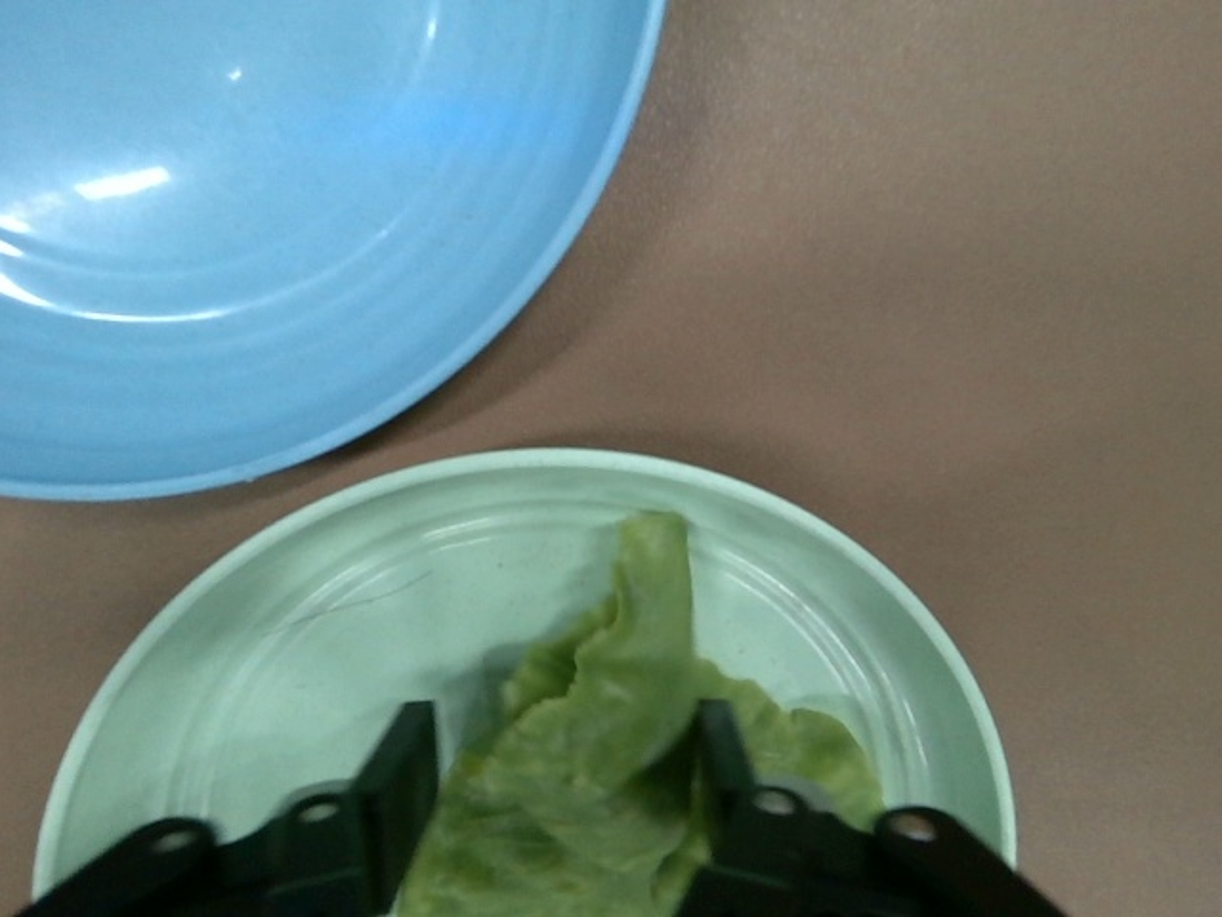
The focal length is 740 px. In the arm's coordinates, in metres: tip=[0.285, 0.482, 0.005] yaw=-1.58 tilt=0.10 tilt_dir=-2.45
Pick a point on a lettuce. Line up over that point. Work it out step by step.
Lettuce: at (611, 746)
Spot straight below the gripper: (566, 730)
Offset right in the image ≈ 0.009 m
Offset up in the image ≈ 0.006 m, after correcting for the viewing angle (in raw pixels, the point is below the landing spot)
Image right, in the arm's axes = (cos(yaw), sin(yaw)) = (cos(-1.58), sin(-1.58)) = (-0.009, -1.000)
Image up, in the arm's axes = (-sin(yaw), cos(yaw)) = (1.000, -0.009)
Move = offset right × image right + offset up × image up = 0.009 × (-0.009, -1.000) + 0.006 × (1.000, -0.009) = (0.006, -0.009) m
New position = tip + move = (0.285, 0.482) + (0.006, -0.009) = (0.291, 0.473) m
Length of the move = √(0.006² + (-0.009)²) = 0.011 m
Lined up before the move (within 0.02 m)? 0.011 < 0.02, so yes
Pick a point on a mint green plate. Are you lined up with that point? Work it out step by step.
Mint green plate: at (306, 650)
Spot straight below the gripper: (566, 730)
Offset right in the image ≈ -0.057 m
Offset up in the image ≈ 0.018 m
Image right, in the arm's axes = (cos(yaw), sin(yaw)) = (cos(-1.58), sin(-1.58)) = (-0.009, -1.000)
Image up, in the arm's axes = (-sin(yaw), cos(yaw)) = (1.000, -0.009)
Move = offset right × image right + offset up × image up = -0.057 × (-0.009, -1.000) + 0.018 × (1.000, -0.009) = (0.019, 0.057) m
New position = tip + move = (0.285, 0.482) + (0.019, 0.057) = (0.304, 0.539) m
Length of the move = √(0.019² + 0.057²) = 0.060 m
Lined up (within 0.02 m)? 0.060 ≥ 0.02, so no
